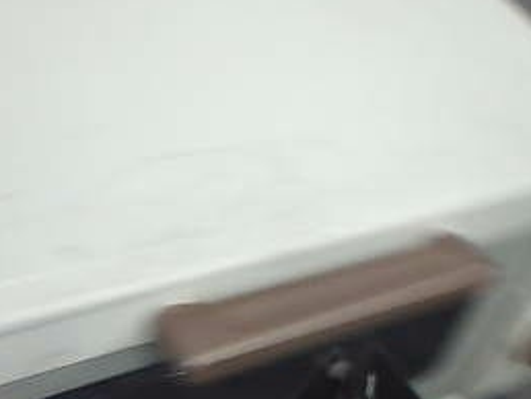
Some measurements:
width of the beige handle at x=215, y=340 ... 2.4 cm
